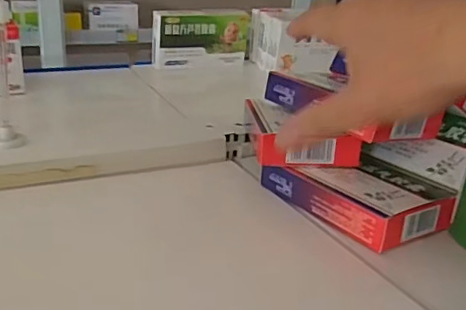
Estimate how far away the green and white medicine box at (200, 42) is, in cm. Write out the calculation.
Edge pixels: (152, 39), (248, 38)
Physical size ≈ 14.1 cm
Size in the image = √((248 − 152)² + (39 − 38)²) = 96 px
Focal length ≈ 520 px
Depth = focal length × physical size / size in the image = 520 × 14.1 / 96 = 76.4 cm
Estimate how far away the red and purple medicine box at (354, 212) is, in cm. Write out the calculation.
Edge pixels: (260, 181), (452, 217)
Physical size ≈ 14.5 cm
Size in the image = √((452 − 260)² + (217 − 181)²) = 195 px
Depth = focal length × physical size / size in the image = 520 × 14.5 / 195 = 38.7 cm
